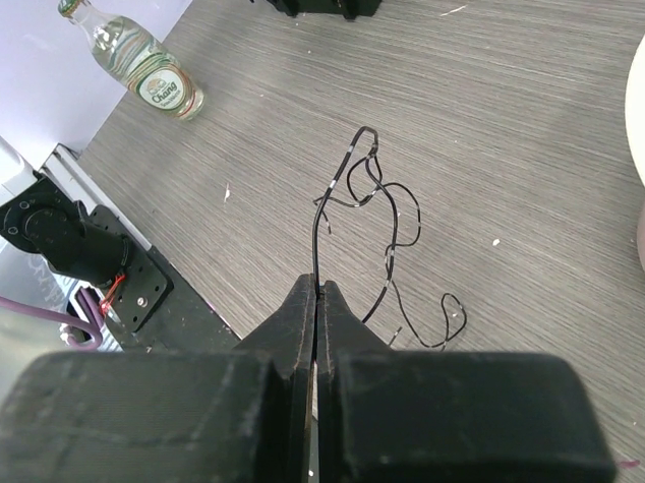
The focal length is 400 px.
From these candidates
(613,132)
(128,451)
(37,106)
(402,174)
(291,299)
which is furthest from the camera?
(37,106)

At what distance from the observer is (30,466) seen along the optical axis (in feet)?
0.096

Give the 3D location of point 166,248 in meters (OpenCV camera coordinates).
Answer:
(-0.177, 0.008, 0.451)

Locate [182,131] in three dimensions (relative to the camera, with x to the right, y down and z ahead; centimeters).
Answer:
(-18.0, -14.1, 51.0)

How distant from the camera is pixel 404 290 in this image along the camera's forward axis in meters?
0.311

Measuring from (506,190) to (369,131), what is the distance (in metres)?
0.138

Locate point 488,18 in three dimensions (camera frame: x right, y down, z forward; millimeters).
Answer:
(152, -203, 358)

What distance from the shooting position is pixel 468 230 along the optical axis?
0.998 ft

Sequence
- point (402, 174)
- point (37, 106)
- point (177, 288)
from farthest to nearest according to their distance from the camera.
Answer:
point (37, 106), point (177, 288), point (402, 174)

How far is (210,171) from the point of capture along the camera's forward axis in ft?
1.509

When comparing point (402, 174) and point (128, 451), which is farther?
point (402, 174)

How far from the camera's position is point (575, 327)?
253 millimetres

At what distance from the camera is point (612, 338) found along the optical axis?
9.54 inches

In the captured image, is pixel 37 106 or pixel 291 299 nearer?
pixel 291 299

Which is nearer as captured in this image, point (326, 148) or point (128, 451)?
point (128, 451)

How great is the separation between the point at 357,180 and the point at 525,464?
1.124 feet

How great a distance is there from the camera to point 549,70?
1.038 feet

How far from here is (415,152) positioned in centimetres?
34.7

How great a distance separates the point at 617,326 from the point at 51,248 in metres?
0.461

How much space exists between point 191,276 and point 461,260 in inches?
10.67

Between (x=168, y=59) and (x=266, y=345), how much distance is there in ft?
1.516

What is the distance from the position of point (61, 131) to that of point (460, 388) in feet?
2.542

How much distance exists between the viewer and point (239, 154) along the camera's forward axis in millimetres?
447
